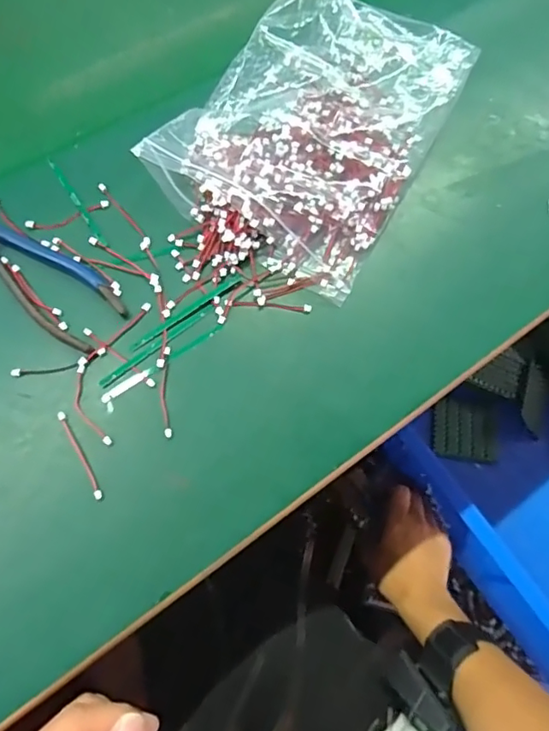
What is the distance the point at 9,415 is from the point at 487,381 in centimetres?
58.2

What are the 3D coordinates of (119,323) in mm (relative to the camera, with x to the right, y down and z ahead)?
(-101, -27, 353)

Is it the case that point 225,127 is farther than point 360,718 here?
No

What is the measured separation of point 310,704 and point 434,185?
417 millimetres

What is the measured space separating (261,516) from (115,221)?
222 millimetres

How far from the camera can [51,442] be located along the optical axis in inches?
12.93

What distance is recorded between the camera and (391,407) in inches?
13.72

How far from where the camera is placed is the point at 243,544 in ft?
1.059

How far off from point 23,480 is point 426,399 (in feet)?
0.828

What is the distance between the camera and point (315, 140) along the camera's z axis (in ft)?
1.256

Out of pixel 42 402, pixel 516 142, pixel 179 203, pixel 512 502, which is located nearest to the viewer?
pixel 42 402

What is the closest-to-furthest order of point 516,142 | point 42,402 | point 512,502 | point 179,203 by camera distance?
point 42,402 → point 179,203 → point 516,142 → point 512,502

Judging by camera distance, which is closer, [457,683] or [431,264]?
[431,264]

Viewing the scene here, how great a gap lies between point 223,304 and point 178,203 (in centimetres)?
8.0

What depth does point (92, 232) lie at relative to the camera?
1.218 feet

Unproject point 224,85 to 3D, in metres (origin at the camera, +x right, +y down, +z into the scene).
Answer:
(-0.038, -0.210, 0.400)

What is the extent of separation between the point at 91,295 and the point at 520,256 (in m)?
0.303

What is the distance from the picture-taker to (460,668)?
45.0cm

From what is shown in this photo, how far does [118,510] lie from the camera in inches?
12.65

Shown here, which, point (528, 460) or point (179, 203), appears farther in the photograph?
point (528, 460)

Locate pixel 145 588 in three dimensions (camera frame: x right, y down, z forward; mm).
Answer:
(-73, 126, 311)

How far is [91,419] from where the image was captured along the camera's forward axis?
0.333 m

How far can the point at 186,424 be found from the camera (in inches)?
13.33
